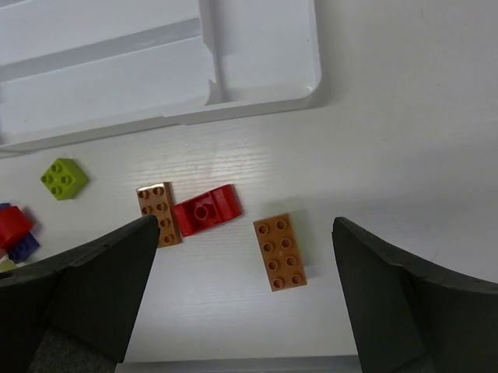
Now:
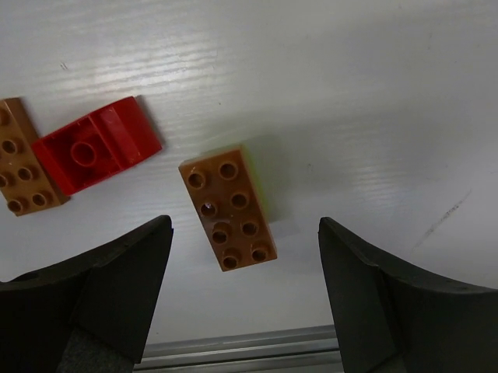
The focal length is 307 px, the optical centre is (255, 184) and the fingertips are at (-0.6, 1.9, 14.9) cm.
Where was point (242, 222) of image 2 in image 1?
[286, 257]
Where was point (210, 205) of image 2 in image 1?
[269, 245]
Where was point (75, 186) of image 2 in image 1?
[192, 231]
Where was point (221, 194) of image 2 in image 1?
[276, 239]
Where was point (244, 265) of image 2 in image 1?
[286, 287]
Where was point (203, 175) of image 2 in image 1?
[267, 226]
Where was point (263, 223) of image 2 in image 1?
[299, 258]
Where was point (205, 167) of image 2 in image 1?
[268, 222]
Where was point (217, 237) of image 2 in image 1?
[271, 265]
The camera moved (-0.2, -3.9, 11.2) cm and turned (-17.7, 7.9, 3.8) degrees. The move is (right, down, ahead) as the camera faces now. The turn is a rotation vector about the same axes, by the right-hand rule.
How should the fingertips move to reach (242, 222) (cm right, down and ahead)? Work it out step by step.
Match in image 1: (286, 257)
Lens distortion: small
With the camera's turn undone = (286, 257) rotated by (17.7, -7.9, -3.8) degrees = (245, 160)
Parallax in y = 160 - 222 = -62 px
Pixels from centre = 160 - 184 = -24 px
Depth = (focal length * move down - pixels from centre * move ahead) / parallax = (307 * (-3.9) - (-24) * 11.2) / (-62) = (-1197.3 - (-268.8)) / (-62) = -928.5 / (-62) = 15.0 cm
Right of the camera = (x - centre x) * depth / focal length = (242 - 255) * 15.0 / 307 = -0.6 cm
Down from the camera = (y - centre y) * depth / focal length = (222 - 184) * 15.0 / 307 = 1.9 cm
From the fingertips = (right, down, depth) - fingertips = (-0.6, 1.9, 15.0) - (-0.6, 1.9, 14.9) = (0.0, 0.0, 0.1) cm
Would the fingertips close on that exact spot? yes
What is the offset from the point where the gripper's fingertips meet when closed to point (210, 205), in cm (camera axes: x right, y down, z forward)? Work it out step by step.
Match in image 1: (269, 245)
Lens distortion: small
With the camera's turn undone = (269, 245) rotated by (17.7, -7.9, -3.8) degrees = (227, 150)
Parallax in y = 150 - 205 = -55 px
Pixels from centre = 150 - 184 = -34 px
Depth = (focal length * move down - pixels from centre * move ahead) / parallax = (307 * (-3.9) - (-34) * 11.2) / (-55) = (-1197.3 - (-380.8)) / (-55) = -816.5 / (-55) = 14.8 cm
Right of the camera = (x - centre x) * depth / focal length = (210 - 255) * 14.8 / 307 = -2.2 cm
Down from the camera = (y - centre y) * depth / focal length = (205 - 184) * 14.8 / 307 = 1.0 cm
From the fingertips = (right, down, depth) - fingertips = (-2.2, 1.0, 14.8) - (-0.6, 1.9, 14.9) = (-1.6, -0.9, -0.1) cm
Would the fingertips close on that exact spot? maybe
